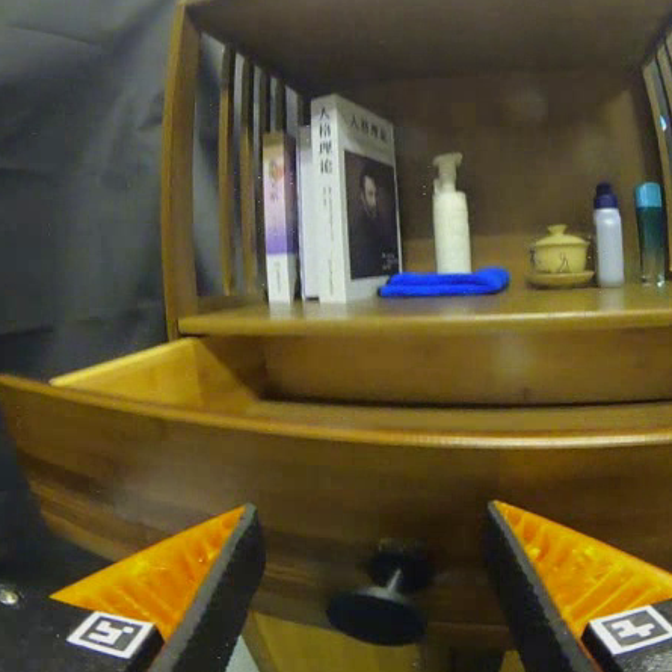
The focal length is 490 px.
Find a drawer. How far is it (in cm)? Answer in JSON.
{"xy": [476, 467], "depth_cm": 16.5}
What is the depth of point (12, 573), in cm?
65.7
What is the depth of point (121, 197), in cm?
97.7
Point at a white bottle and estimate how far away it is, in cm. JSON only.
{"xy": [450, 219], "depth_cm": 58.0}
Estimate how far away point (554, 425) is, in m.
0.40
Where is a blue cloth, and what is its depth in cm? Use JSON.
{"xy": [443, 281], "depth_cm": 54.2}
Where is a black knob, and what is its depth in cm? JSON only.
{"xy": [378, 604], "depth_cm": 16.3}
